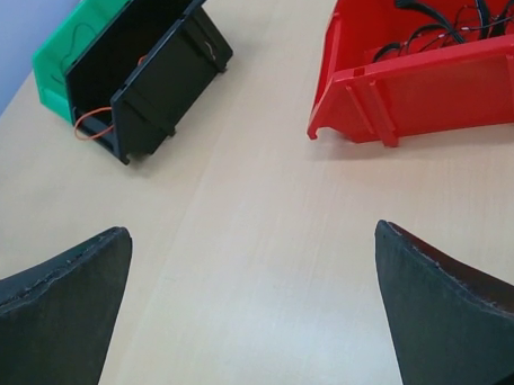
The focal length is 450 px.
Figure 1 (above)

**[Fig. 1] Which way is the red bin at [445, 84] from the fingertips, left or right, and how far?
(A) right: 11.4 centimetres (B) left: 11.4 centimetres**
A

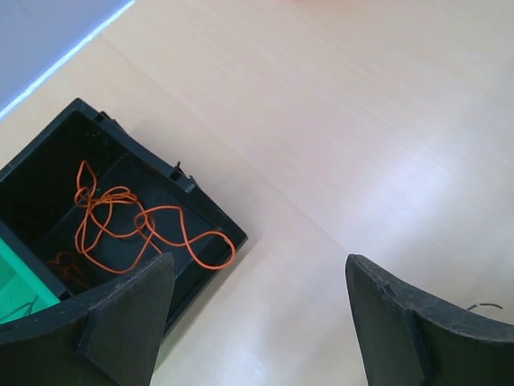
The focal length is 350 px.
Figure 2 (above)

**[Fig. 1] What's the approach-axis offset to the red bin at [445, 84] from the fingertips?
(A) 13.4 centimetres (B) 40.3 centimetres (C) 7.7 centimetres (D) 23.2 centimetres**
A

